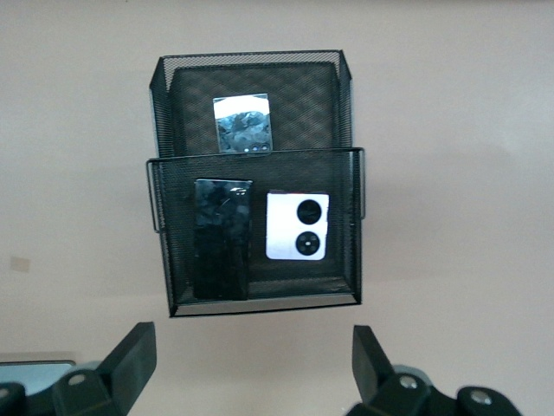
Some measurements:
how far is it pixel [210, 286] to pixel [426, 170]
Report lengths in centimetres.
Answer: approximately 39.6 centimetres
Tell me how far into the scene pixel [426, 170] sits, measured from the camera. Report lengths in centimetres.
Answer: approximately 56.3 centimetres
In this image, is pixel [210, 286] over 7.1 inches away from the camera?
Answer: yes
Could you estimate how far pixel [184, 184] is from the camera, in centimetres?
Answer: approximately 42.4 centimetres
